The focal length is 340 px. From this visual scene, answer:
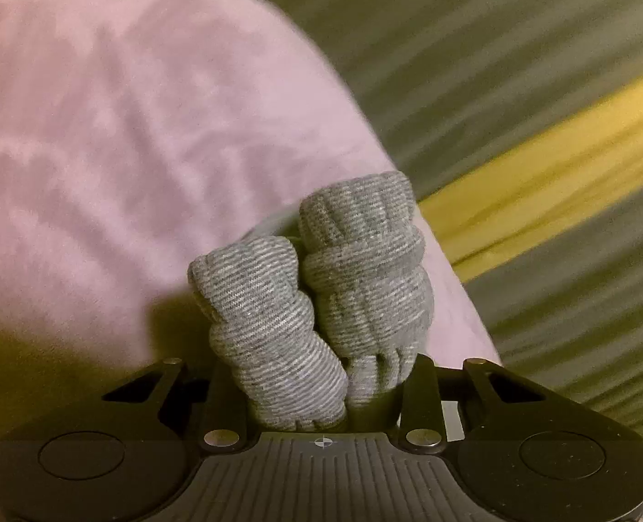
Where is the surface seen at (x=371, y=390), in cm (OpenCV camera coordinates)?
(1.3, 3.2, 8.1)

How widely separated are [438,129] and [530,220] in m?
0.413

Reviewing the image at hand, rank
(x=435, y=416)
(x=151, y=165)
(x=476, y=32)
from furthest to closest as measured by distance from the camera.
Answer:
1. (x=476, y=32)
2. (x=151, y=165)
3. (x=435, y=416)

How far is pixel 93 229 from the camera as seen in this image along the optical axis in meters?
0.132

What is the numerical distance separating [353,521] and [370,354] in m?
0.045

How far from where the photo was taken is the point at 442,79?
0.885 meters

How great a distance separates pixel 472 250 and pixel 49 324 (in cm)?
112.9

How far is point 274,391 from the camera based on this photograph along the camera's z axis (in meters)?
0.074

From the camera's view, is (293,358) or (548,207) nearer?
(293,358)

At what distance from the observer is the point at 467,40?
2.636 ft

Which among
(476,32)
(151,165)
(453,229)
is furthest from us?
(453,229)

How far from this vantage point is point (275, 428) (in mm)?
75

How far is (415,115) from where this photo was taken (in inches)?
37.67

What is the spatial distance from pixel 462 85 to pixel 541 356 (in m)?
1.012

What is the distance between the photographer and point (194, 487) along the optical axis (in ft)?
0.157

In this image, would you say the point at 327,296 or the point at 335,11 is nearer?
the point at 327,296

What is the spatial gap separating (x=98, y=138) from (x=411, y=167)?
990mm

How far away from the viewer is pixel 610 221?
2.729 ft

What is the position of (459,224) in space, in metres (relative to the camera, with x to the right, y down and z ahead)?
(0.442, -0.115, 1.038)

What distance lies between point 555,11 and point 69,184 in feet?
4.004

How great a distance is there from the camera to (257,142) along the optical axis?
0.241m

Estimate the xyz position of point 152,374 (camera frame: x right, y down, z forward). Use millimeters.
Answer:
(-46, 31, 82)

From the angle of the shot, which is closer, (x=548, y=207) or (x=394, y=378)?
(x=394, y=378)
